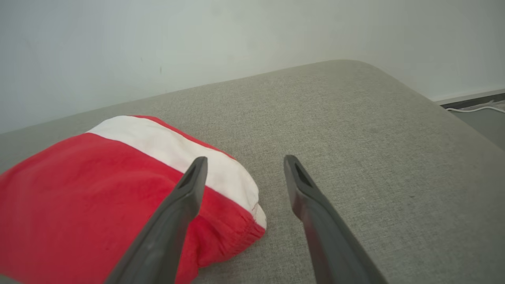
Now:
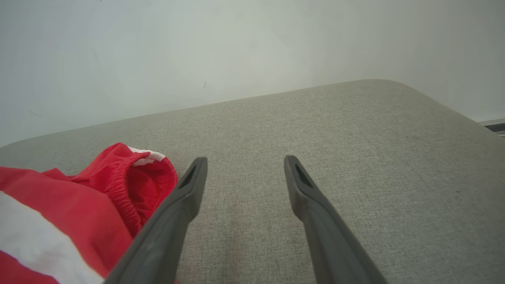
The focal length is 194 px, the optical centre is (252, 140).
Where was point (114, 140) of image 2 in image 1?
[45, 146]
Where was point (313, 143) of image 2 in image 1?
[261, 143]
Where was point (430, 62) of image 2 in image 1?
[401, 38]
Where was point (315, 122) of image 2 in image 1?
[268, 116]
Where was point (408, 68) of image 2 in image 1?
[378, 45]
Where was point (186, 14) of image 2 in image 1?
out of view
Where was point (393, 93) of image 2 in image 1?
[357, 76]
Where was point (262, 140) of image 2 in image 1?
[206, 140]
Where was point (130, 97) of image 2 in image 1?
[77, 89]
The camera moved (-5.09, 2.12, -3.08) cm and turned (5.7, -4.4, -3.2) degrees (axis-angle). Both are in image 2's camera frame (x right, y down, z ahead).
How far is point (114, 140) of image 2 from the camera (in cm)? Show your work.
Same point in image 1: (45, 146)
Lens distortion: too large to triangulate
Estimated depth ≈ 32.5 cm
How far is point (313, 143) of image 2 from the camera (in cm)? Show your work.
Same point in image 1: (261, 143)
Lens distortion: small
With the camera's turn undone = (261, 143) rotated by (-5.7, 4.4, 3.2) degrees = (275, 163)
Parallax in x = 275 − 313 = -38 px
Pixels from centre = 275 − 252 = 23 px
Depth = (focal length × move right − pixels from centre × move ahead) / parallax = (194 × (-5.09) − 23 × (-3.08)) / (-38) = (-987.46 − (-70.84)) / (-38) = -916.62 / (-38) = 24.1 cm
